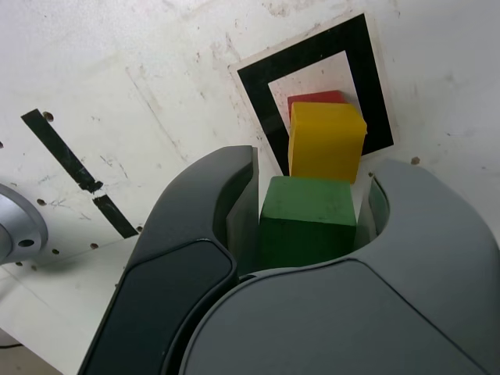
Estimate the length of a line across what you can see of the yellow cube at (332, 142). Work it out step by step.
Actual size ~ 4.2 cm
Endpoints: (290, 139), (361, 144)
Size in the image = sqrt((361 - 290)**2 + (144 - 139)**2) = 71 px
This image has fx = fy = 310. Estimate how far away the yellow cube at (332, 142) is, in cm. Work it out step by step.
Distance from the camera = focal length * actual size / size in the image = 310 * 4.2 / 71 = 18.3 cm
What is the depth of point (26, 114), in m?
0.267
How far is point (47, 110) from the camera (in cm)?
26.4
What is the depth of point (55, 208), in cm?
32.1
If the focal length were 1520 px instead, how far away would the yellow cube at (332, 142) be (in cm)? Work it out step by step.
Distance from the camera = focal length * actual size / size in the image = 1520 * 4.2 / 71 = 89.9 cm
